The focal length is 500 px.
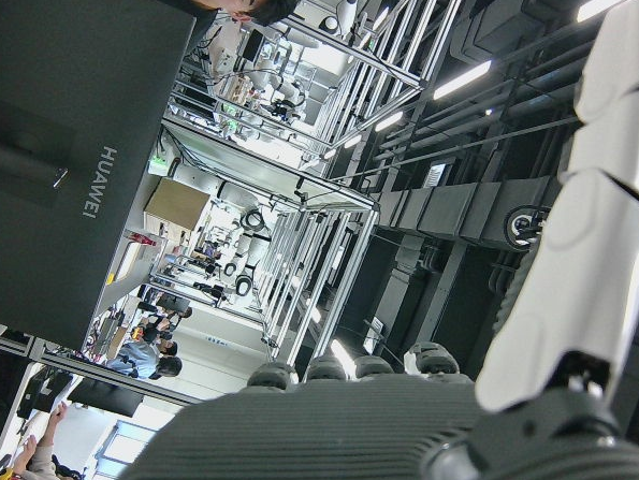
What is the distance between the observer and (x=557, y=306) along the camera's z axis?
10.5cm

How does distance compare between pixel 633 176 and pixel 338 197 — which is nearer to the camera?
pixel 633 176

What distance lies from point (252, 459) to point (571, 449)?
6.8cm

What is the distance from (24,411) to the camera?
2.169 meters

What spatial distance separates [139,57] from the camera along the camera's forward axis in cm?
69.8

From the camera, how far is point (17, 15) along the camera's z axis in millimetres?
684

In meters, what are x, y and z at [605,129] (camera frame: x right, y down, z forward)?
(0.069, -0.027, 0.119)

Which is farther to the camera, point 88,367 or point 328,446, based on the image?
point 88,367

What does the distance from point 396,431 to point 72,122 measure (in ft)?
2.368

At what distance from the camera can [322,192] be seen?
2410 mm

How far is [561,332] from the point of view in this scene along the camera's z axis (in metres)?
0.102

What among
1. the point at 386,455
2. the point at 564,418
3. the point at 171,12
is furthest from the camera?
the point at 171,12

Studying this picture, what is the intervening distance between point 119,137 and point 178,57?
0.142m

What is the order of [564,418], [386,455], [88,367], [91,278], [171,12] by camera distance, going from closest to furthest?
1. [564,418]
2. [386,455]
3. [171,12]
4. [91,278]
5. [88,367]

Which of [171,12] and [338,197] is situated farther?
[338,197]

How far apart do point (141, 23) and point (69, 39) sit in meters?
0.101

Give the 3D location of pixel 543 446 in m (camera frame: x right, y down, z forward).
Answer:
(0.043, 0.040, 0.095)

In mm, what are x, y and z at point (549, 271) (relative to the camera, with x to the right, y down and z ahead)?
(51, 7, 111)

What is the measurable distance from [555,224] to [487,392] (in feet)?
0.139

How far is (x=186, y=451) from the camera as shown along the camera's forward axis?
118 millimetres

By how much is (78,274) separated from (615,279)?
77.8 cm

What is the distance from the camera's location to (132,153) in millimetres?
723

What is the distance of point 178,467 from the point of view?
115 mm
